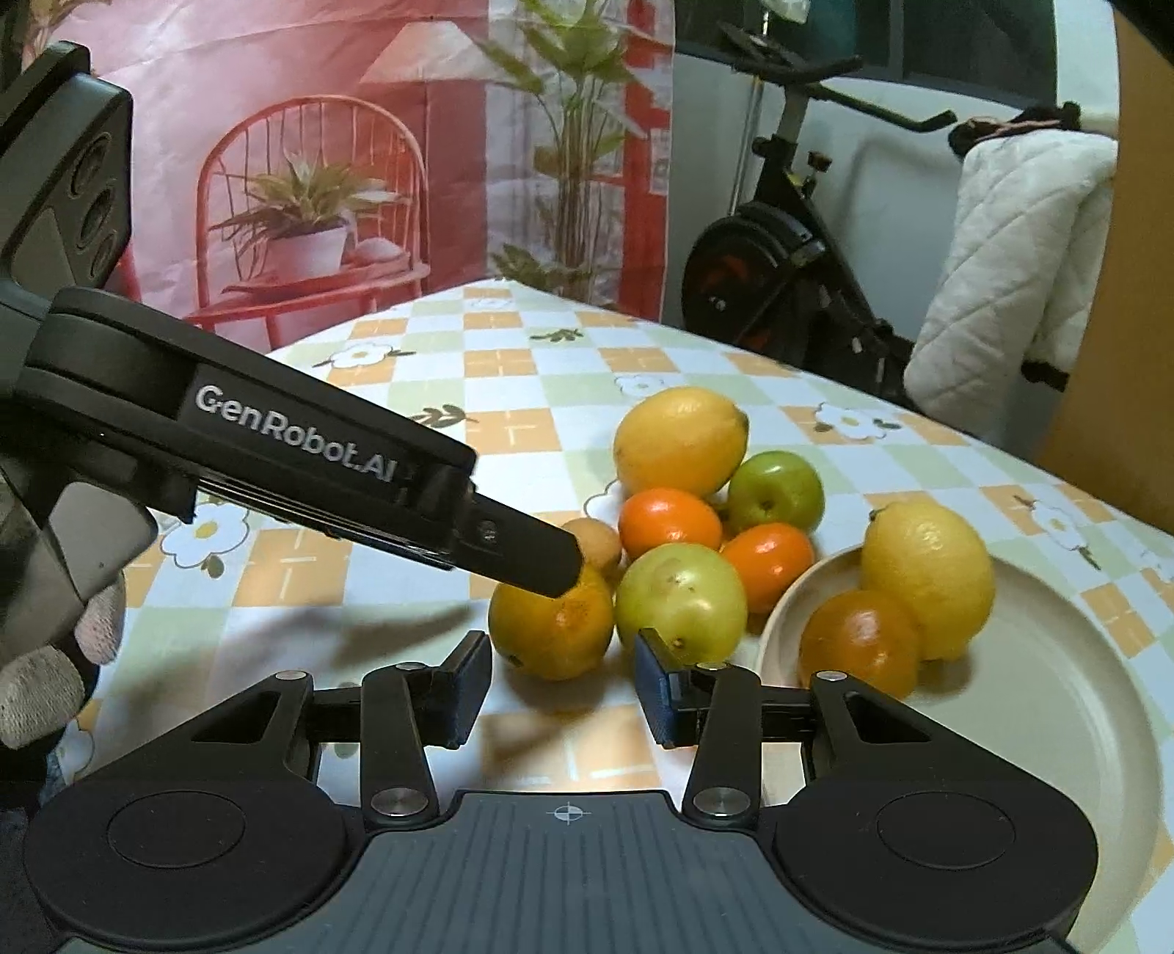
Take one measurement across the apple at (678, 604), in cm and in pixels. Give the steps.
Actual size ≈ 4.5 cm
Edge pixels: (614, 604), (747, 604)
Size in the image = 747 - 614 = 133 px
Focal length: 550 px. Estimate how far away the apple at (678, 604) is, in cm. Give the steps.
Depth = focal length · actual size / size in the image = 550 · 4.5 / 133 = 18.6 cm
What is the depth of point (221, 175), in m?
0.637
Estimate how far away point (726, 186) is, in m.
1.349
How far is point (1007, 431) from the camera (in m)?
0.796
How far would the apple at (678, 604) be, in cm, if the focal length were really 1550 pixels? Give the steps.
Depth = focal length · actual size / size in the image = 1550 · 4.5 / 133 = 52.4 cm
